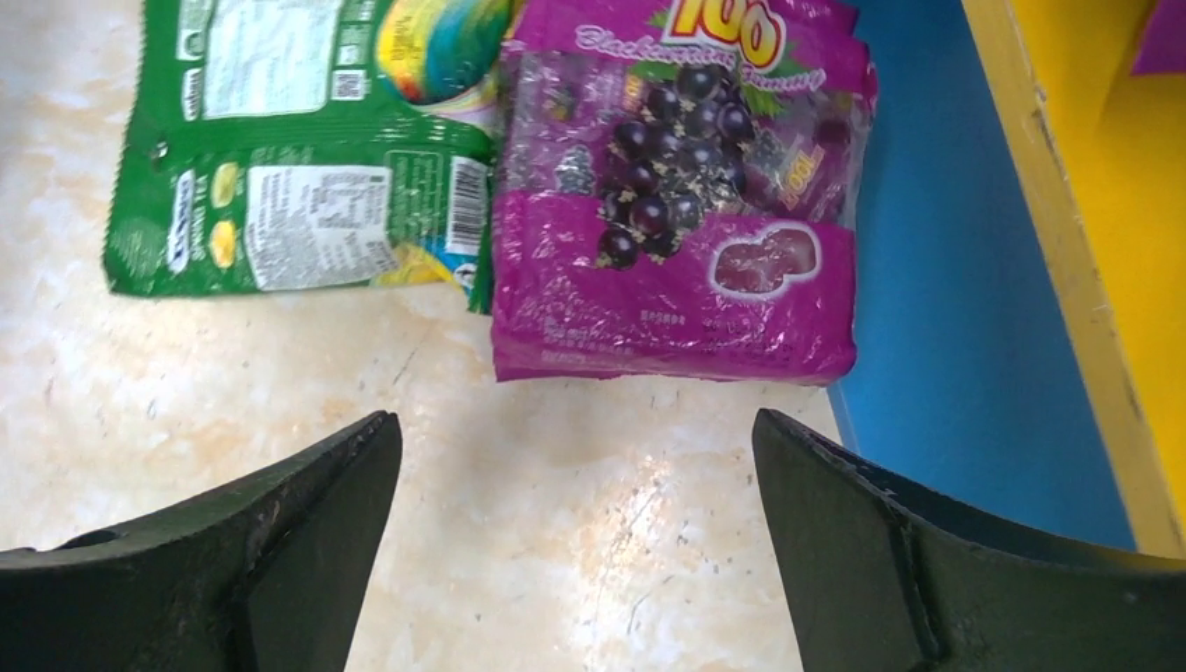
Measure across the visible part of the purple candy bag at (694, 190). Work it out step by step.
Actual span ≈ 12.9 cm
Edge pixels: (498, 189), (854, 192)
Apparent span = √((854 - 498)² + (192 - 189)²) = 356 px
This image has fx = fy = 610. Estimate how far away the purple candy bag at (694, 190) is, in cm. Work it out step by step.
Depth = focal length · actual span / apparent span = 610 · 12.9 / 356 = 22.1 cm
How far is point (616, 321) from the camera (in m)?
0.21
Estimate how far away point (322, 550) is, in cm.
10.3
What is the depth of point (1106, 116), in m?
0.15
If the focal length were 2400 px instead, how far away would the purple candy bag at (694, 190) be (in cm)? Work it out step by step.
Depth = focal length · actual span / apparent span = 2400 · 12.9 / 356 = 87.0 cm
